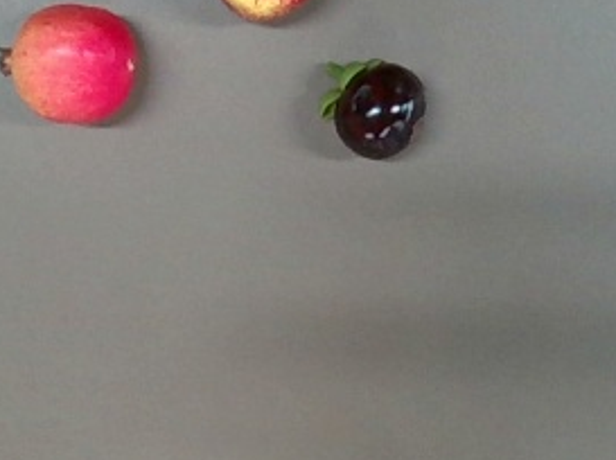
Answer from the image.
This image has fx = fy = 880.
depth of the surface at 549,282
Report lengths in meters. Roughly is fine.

Close to 0.64 m.

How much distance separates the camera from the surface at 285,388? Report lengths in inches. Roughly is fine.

It's 25 in away.

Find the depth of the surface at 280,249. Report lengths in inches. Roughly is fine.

About 24 in.

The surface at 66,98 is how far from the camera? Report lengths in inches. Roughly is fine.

The depth is 21 in.

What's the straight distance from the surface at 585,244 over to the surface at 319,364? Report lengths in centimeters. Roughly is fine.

approx 20 cm

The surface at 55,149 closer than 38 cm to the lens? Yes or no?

No.

